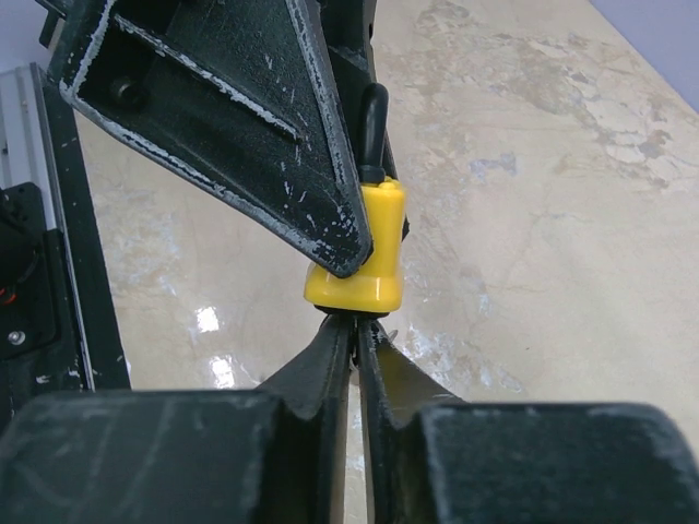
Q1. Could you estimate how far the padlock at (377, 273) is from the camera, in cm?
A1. 11.7

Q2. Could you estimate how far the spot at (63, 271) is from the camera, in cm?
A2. 44.9

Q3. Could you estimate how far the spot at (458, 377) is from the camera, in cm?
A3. 39.9

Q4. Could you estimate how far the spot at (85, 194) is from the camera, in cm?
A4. 49.4

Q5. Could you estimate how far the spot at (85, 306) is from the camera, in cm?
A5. 43.8

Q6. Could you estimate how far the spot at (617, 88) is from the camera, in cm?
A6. 52.9

